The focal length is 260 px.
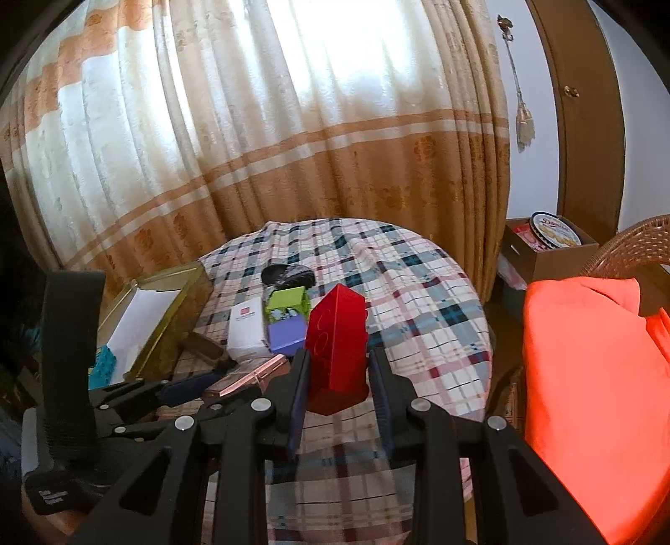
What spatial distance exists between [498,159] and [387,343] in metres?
0.748

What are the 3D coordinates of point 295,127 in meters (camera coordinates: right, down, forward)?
(-0.101, -0.386, 0.525)

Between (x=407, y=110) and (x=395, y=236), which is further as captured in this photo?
(x=407, y=110)

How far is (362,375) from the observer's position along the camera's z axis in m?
0.111

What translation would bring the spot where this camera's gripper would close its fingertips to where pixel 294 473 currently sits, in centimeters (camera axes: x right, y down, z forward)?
(-3.0, 8.9, 1.1)

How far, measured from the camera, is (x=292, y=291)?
0.918 feet

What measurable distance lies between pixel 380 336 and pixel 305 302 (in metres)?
0.091

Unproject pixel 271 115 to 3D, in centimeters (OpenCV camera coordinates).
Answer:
(-16.6, -43.5, 52.7)

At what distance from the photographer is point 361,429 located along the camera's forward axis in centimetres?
15.8

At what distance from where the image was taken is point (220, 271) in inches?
17.23

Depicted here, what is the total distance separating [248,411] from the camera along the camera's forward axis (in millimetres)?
72

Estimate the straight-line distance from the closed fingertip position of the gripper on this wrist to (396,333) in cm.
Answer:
11.0

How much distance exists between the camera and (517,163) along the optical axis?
74.9 centimetres

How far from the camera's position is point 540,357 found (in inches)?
10.87

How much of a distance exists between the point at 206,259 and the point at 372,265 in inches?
14.17

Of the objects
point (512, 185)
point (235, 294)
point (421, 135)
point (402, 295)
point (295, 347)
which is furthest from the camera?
point (512, 185)

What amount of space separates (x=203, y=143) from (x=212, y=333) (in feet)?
1.837

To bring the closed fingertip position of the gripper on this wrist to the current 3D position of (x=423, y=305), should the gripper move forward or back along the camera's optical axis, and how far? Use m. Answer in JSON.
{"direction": "forward", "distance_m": 0.112}

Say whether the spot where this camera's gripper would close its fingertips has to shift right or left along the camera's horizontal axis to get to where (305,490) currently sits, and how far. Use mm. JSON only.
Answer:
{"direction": "left", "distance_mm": 22}

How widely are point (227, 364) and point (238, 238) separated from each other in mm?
363

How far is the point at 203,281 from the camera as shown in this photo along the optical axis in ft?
1.210

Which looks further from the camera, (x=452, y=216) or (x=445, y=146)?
(x=452, y=216)

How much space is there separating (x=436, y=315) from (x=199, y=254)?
2.450 ft

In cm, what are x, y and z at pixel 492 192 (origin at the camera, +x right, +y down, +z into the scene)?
(48.4, -30.2, 66.3)

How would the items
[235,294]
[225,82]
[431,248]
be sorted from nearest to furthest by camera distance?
[431,248], [235,294], [225,82]

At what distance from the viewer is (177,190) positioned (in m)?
0.632
